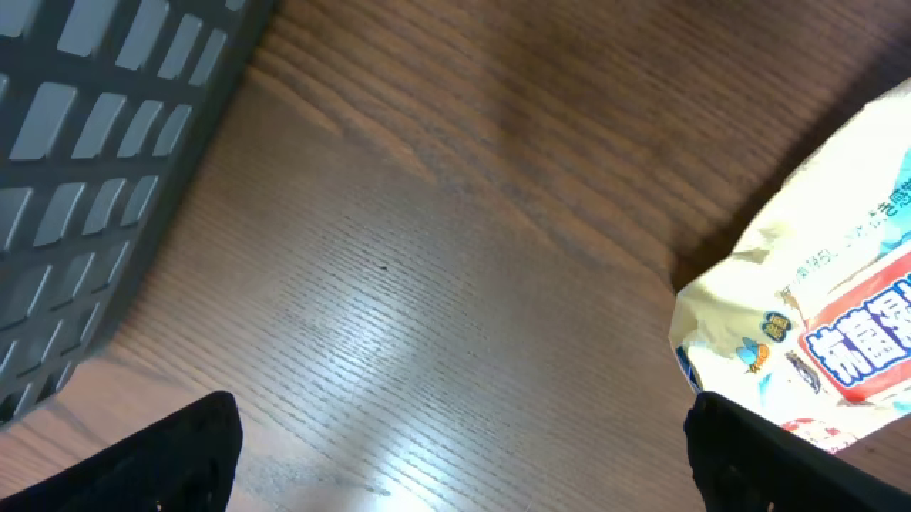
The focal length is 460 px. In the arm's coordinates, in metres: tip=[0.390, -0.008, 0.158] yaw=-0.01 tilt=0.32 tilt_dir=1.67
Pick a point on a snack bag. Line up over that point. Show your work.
Snack bag: pixel (792, 322)
Where the gripper would land: (467, 276)
Offset right in the picture: about 0.155 m
Offset up in the picture: about -0.012 m
Picture right, in the arm's axes = (cos(yaw), sin(yaw)) = (cos(-0.01), sin(-0.01)) = (1.000, -0.010)
Picture up, in the arm's axes = (-sin(yaw), cos(yaw)) = (0.010, 1.000)
Move = offset right * picture right + offset up * picture up = 0.155 * (1.000, -0.010) + (-0.012) * (0.010, 1.000) = (0.155, -0.014) m
Target = tip + move = (0.390, -0.008) + (0.155, -0.014) = (0.545, -0.022) m
Distance to move = sqrt(0.155^2 + (-0.014)^2) = 0.156 m
Lined up already (within 0.02 m)? 0.156 >= 0.02, so no
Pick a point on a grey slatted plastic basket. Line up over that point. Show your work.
Grey slatted plastic basket: pixel (121, 68)
Where the gripper would land: (467, 276)
Offset right in the picture: about -0.116 m
Offset up in the picture: about 0.088 m
Picture right, in the arm's axes = (cos(yaw), sin(yaw)) = (cos(-0.01), sin(-0.01)) = (1.000, -0.010)
Picture up, in the arm's axes = (-sin(yaw), cos(yaw)) = (0.010, 1.000)
Move = offset right * picture right + offset up * picture up = -0.116 * (1.000, -0.010) + 0.088 * (0.010, 1.000) = (-0.115, 0.089) m
Target = tip + move = (0.390, -0.008) + (-0.115, 0.089) = (0.275, 0.081) m
Distance to move = sqrt((-0.115)^2 + 0.089^2) = 0.145 m
Lined up already (within 0.02 m)? 0.145 >= 0.02, so no
